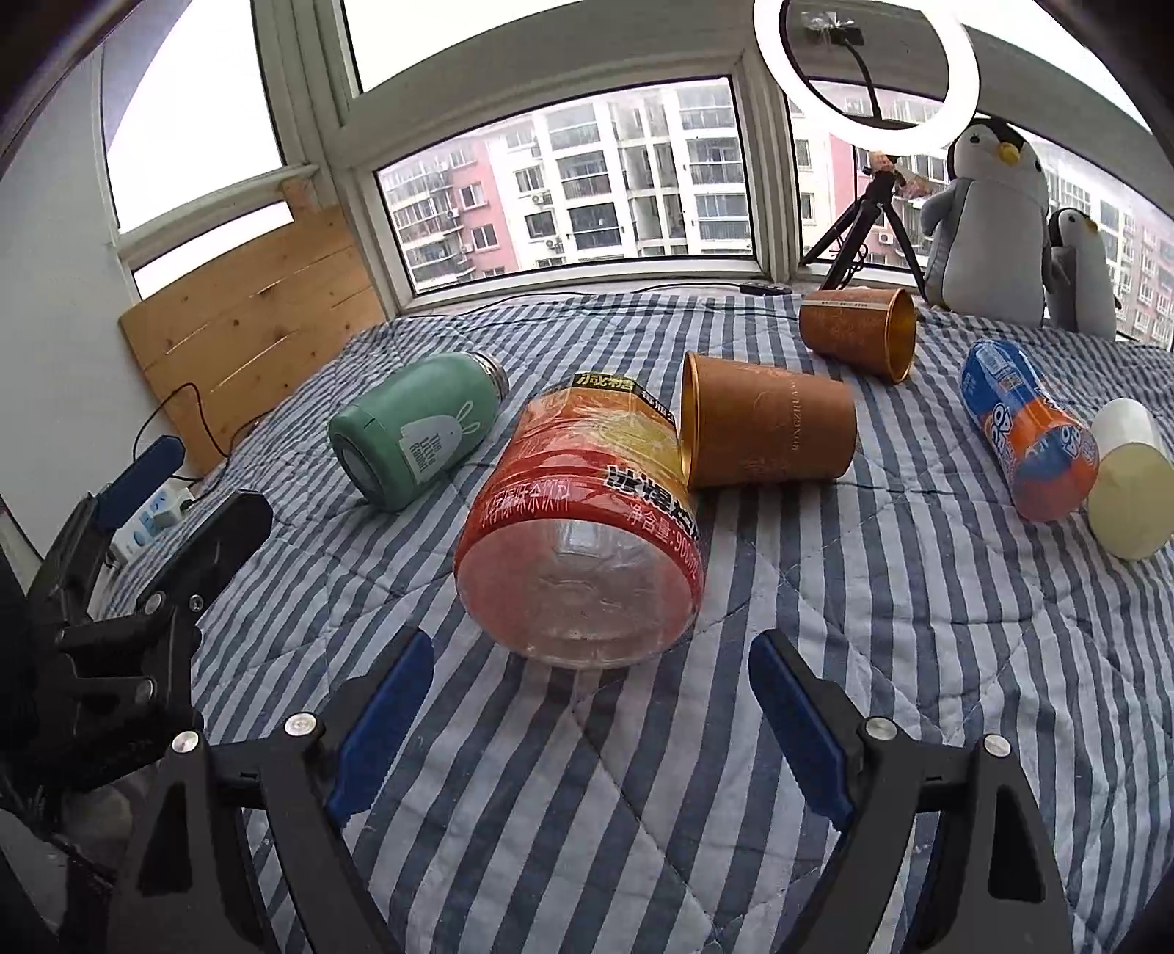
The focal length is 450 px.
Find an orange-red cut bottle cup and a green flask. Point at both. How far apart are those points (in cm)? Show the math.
Orange-red cut bottle cup: pixel (587, 529), depth ~ 12.4 cm
Green flask: pixel (414, 425), depth ~ 25.4 cm
Difference in the image plane ~ 11.8 cm
Depth difference = 25.4 - 12.4 = 13.0 cm
Total distance = sqrt(difference in the image plane**2 + depth difference**2) = sqrt(11.8**2 + 13.0**2) = 17.6 cm
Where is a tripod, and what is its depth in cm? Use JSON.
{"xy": [873, 198], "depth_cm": 34.0}
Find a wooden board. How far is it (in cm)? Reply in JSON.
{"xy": [257, 308], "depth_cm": 50.3}
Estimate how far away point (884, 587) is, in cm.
16.6
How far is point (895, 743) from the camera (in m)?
0.063
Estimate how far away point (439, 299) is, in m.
0.733
